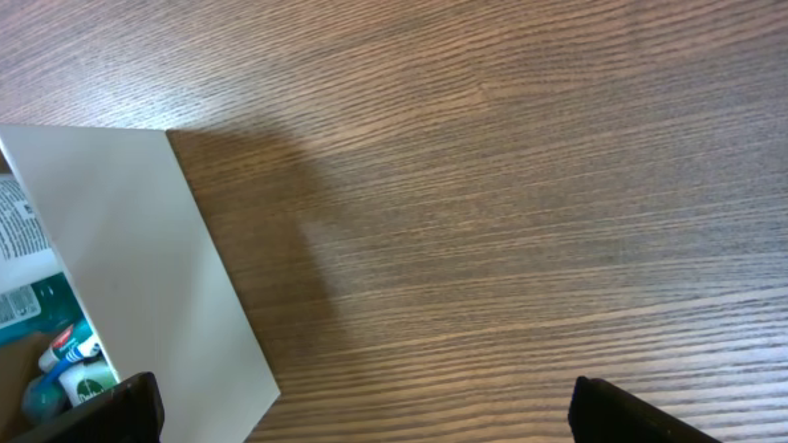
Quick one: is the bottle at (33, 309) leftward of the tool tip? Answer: yes
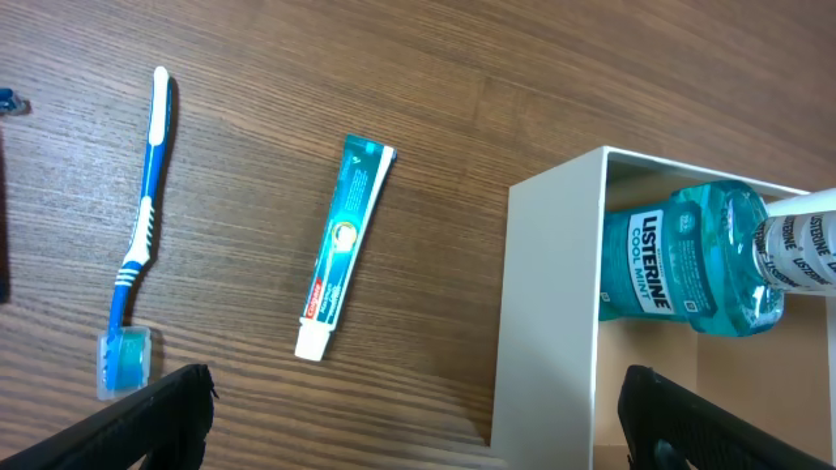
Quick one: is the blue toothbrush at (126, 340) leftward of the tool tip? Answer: yes
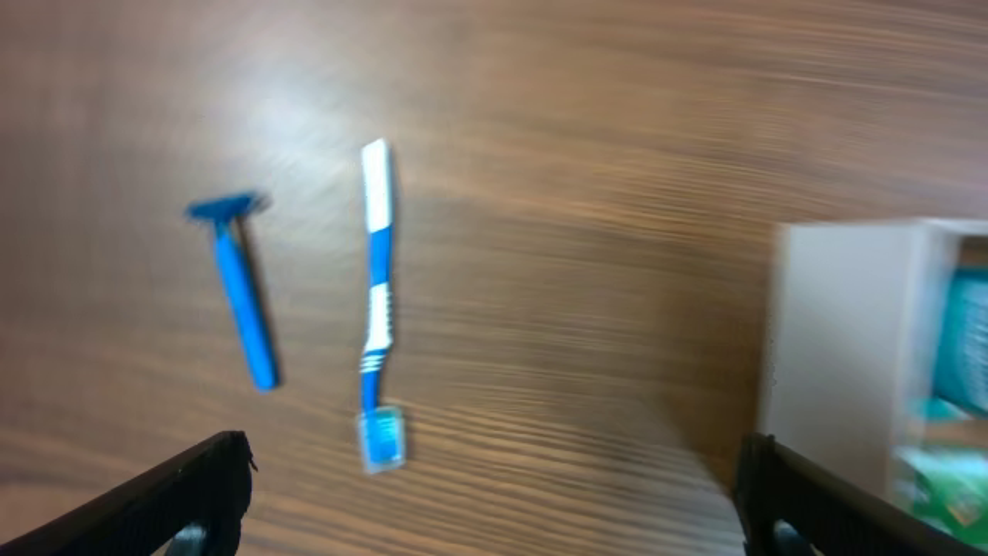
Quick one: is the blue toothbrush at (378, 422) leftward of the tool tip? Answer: yes
